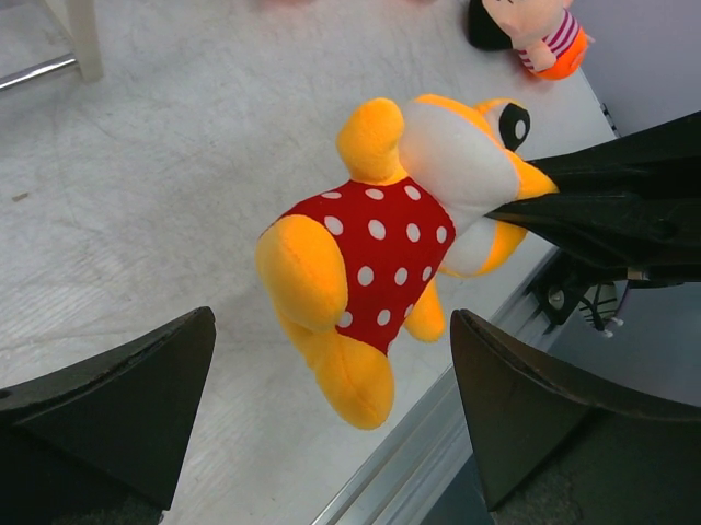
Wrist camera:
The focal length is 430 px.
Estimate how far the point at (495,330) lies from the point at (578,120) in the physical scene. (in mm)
640 mm
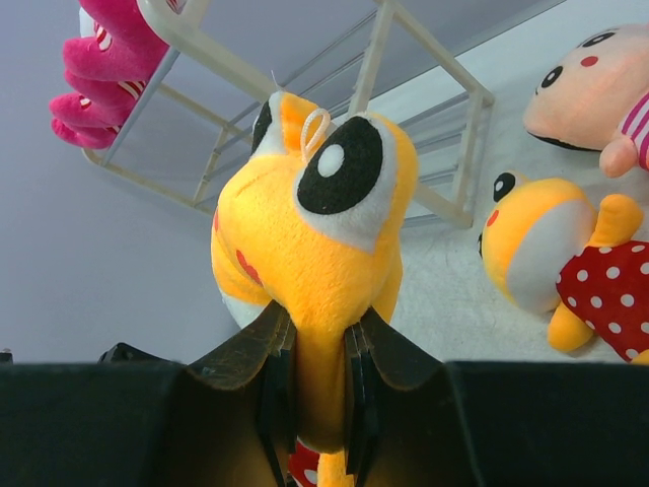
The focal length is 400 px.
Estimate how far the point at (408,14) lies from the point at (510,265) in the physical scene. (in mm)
288 mm
